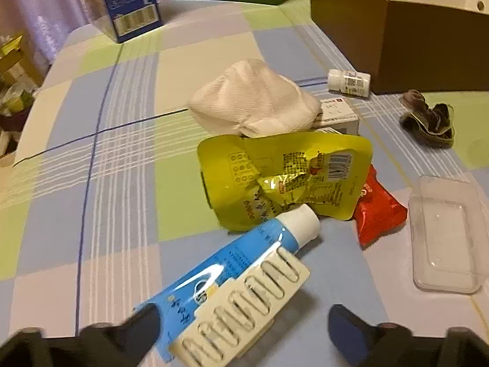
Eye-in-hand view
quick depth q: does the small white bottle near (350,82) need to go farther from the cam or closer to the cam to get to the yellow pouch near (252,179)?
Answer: Closer.
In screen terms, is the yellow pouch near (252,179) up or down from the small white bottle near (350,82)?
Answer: Down.
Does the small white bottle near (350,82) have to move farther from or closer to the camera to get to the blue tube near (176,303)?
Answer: Closer.
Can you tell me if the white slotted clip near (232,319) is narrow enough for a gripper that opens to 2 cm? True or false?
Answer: False.
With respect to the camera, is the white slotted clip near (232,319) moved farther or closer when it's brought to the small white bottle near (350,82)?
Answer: Farther.
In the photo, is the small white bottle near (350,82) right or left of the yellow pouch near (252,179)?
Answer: Right.
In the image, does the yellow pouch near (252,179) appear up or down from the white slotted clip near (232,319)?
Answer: Up.
